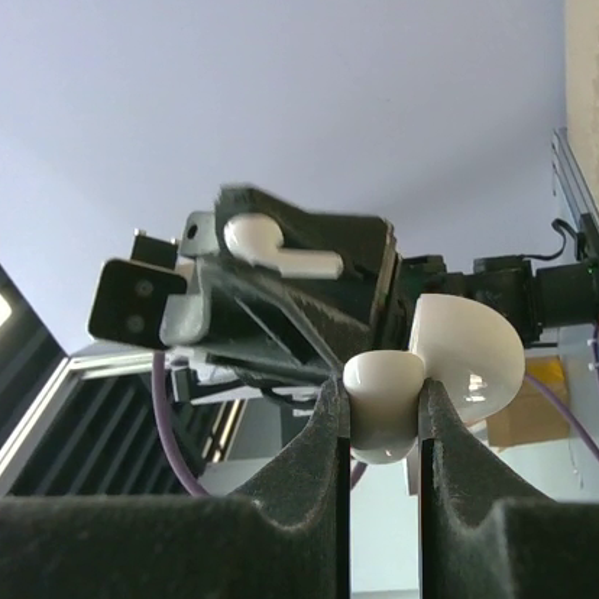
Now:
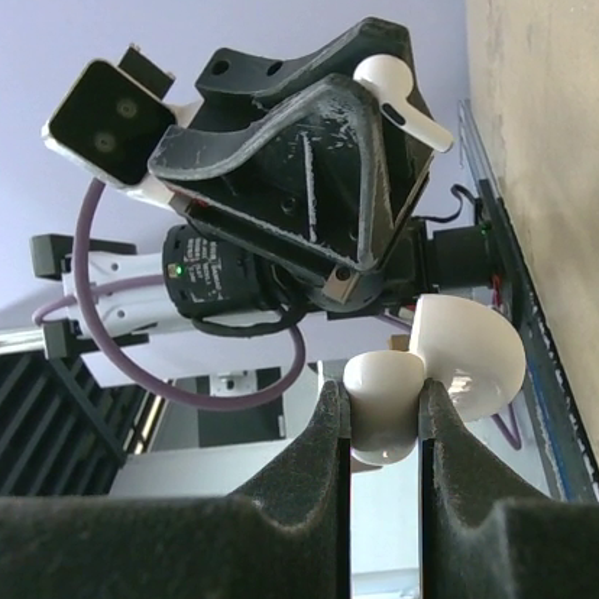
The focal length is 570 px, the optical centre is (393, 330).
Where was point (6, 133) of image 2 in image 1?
[122, 175]
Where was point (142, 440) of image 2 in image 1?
[220, 449]
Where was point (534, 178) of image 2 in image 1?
out of view
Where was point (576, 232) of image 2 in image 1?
out of view
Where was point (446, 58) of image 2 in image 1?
[542, 89]
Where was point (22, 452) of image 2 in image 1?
[113, 458]
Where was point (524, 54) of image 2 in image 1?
out of view
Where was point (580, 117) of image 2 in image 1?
out of view
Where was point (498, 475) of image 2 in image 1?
on the gripper
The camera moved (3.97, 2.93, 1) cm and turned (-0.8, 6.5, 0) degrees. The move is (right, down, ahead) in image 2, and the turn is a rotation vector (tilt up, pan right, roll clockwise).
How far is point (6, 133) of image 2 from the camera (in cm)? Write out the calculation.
Match in image 1: (122, 175)
Lens distortion: too large to triangulate
Depth by eye ~ 77.9 cm
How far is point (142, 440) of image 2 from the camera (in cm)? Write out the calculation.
Match in image 1: (220, 449)
Lens distortion: small
Corrected for the turn = (220, 449) rotated by (0.8, -6.5, 0) degrees = (147, 446)
Disparity in y = 446 - 440 = 6 px, too small to triangulate
Depth by eye ~ 364.0 cm
